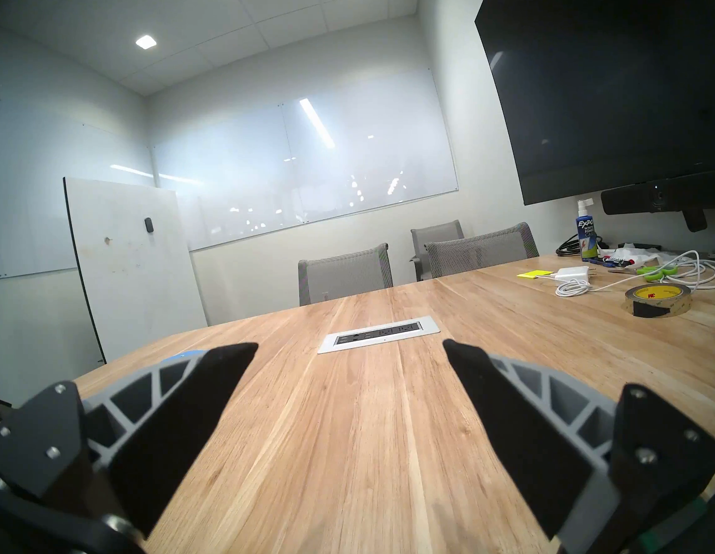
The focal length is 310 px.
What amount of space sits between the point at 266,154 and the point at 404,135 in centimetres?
139.6

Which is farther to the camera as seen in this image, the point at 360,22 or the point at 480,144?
the point at 360,22

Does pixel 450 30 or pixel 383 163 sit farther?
pixel 383 163

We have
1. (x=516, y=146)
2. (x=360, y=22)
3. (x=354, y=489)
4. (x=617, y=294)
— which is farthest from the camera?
(x=360, y=22)

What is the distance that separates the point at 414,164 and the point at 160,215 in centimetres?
243.3

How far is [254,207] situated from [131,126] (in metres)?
1.587

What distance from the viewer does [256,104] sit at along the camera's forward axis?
290.0 cm

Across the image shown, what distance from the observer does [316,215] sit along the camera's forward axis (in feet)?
9.840

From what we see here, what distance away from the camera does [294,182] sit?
9.763 ft

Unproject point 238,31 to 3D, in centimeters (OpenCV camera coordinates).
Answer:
(-108.2, -225.1, 238.7)

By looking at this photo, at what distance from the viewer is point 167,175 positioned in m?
3.070

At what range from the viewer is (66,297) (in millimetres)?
1830

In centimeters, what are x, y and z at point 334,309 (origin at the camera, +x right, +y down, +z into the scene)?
(-7.5, 10.8, 100.7)

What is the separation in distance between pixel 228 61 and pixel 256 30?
55.1 cm

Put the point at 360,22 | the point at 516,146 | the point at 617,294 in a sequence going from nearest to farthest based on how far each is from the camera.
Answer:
the point at 617,294 → the point at 516,146 → the point at 360,22

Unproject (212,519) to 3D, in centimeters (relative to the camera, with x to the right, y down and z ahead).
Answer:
(-12.4, 21.0, 22.7)

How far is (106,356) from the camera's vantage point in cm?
183.0

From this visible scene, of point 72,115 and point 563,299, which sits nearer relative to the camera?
point 563,299

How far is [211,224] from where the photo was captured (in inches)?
122.14

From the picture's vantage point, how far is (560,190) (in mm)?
1073

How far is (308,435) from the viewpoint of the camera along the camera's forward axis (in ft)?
1.112

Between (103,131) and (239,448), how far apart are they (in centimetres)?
336.6

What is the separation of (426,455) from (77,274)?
276.2cm
